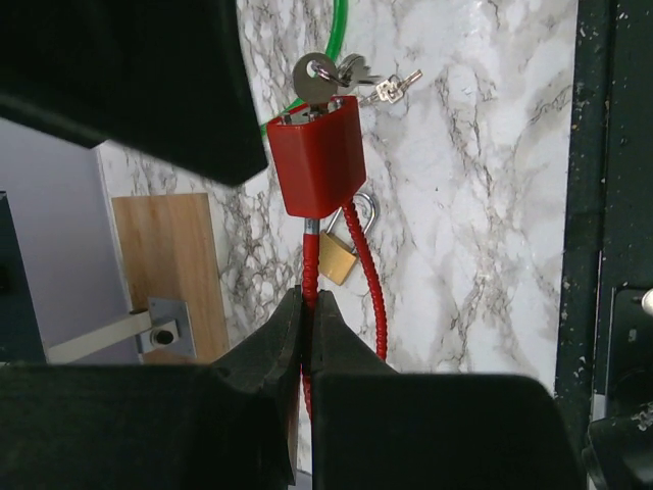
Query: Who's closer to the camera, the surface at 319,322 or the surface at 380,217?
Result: the surface at 319,322
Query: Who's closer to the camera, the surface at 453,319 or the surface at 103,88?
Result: the surface at 103,88
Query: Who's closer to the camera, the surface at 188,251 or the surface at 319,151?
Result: the surface at 319,151
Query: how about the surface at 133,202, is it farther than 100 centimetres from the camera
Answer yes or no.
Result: no
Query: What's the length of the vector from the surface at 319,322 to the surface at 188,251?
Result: roughly 55.2 centimetres
